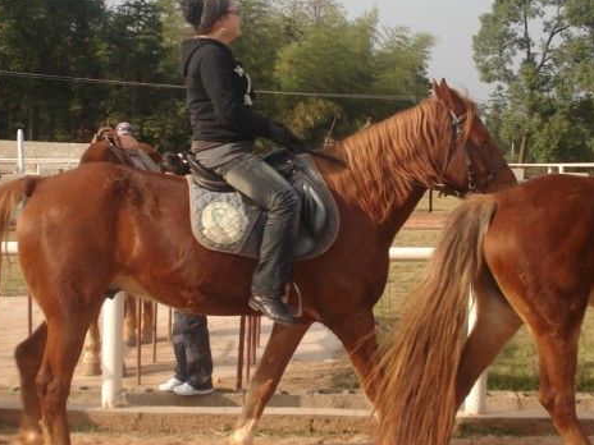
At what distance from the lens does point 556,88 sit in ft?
154

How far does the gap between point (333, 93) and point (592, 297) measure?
1953 inches

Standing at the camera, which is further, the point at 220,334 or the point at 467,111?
the point at 220,334

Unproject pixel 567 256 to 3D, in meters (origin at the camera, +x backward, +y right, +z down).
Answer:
(-5.12, 1.39, 0.17)

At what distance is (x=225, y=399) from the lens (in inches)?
278

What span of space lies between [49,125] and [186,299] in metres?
53.9

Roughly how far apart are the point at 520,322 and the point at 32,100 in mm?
54060

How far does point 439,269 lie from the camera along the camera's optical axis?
5333mm

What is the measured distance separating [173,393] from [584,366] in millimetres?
3835

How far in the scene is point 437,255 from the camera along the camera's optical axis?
5375mm

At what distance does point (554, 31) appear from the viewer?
48.4m

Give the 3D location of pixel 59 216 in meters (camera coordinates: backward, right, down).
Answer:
(-5.51, -1.32, -0.03)

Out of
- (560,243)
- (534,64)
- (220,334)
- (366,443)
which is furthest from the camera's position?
(534,64)

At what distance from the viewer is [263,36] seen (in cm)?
5697

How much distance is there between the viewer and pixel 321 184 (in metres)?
5.72

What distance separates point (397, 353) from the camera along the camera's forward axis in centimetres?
538

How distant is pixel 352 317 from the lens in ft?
18.4

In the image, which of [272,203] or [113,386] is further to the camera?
[113,386]

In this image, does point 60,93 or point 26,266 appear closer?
point 26,266

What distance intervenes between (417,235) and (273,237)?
1468 centimetres

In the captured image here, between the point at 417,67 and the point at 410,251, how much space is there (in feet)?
172

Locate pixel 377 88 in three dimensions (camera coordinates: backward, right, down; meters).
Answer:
(-56.37, 4.54, -7.60)

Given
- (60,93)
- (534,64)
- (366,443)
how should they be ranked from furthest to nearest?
(60,93), (534,64), (366,443)
